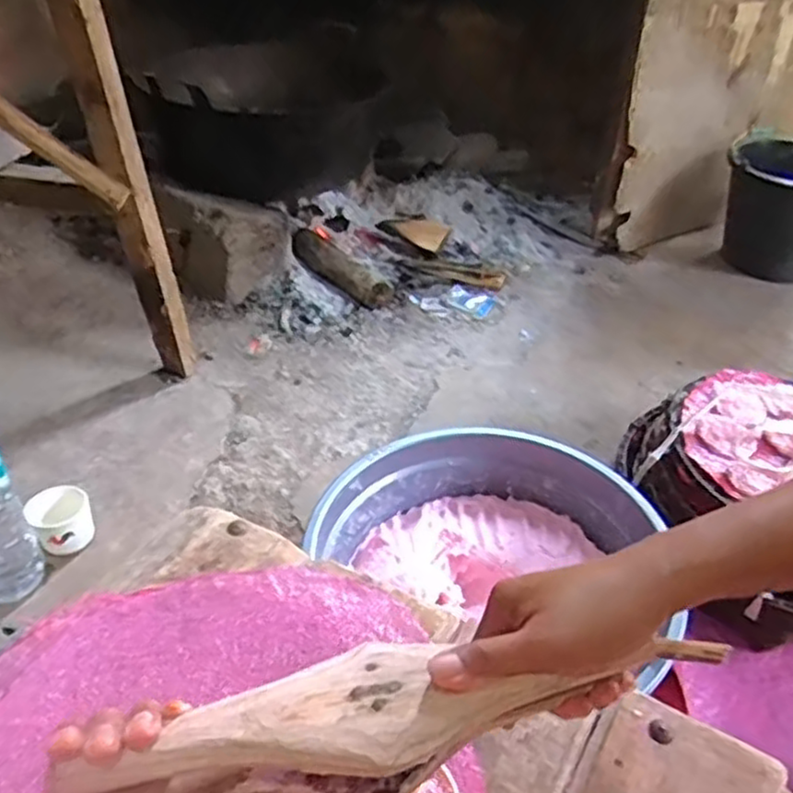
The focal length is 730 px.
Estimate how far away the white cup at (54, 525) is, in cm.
98.6
